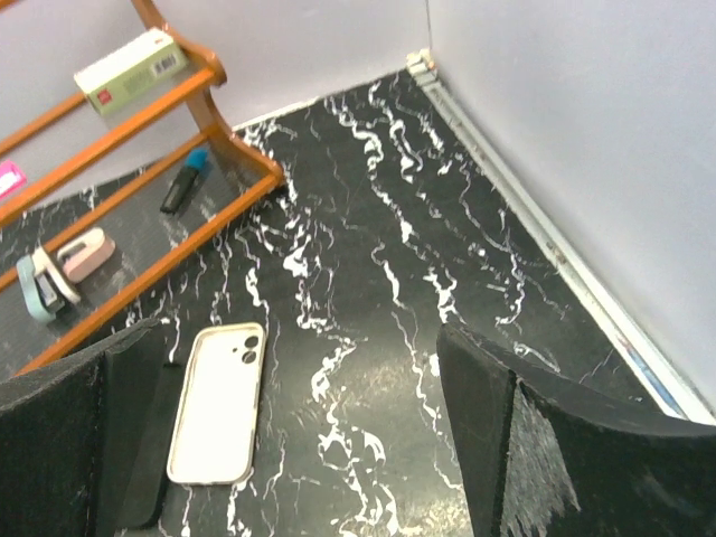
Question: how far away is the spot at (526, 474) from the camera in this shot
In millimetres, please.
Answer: Approximately 89 millimetres.

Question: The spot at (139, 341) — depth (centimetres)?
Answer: Approximately 12.4 centimetres.

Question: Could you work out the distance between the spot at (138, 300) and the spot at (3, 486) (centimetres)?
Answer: Approximately 51.6 centimetres.

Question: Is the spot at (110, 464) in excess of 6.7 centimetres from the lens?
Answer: Yep.

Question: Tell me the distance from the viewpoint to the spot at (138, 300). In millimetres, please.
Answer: Approximately 545 millimetres.

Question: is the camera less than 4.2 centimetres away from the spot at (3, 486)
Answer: Nope.

